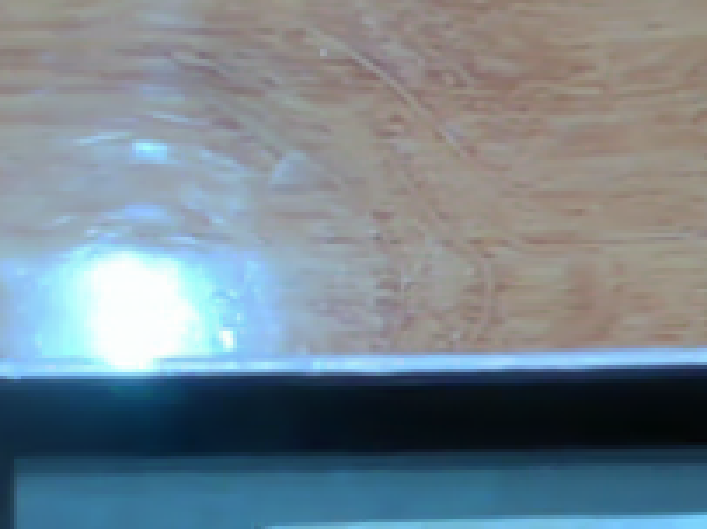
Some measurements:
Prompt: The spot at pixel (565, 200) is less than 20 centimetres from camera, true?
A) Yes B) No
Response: B

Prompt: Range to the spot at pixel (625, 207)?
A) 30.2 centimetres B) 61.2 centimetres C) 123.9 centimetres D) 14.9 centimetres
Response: A

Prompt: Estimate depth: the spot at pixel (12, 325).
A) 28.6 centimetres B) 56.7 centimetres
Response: A

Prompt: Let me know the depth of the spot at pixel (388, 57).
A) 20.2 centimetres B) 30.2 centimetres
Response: B

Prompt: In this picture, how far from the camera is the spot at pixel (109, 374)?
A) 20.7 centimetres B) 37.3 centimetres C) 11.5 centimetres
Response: A

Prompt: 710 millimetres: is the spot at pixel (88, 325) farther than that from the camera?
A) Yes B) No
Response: B

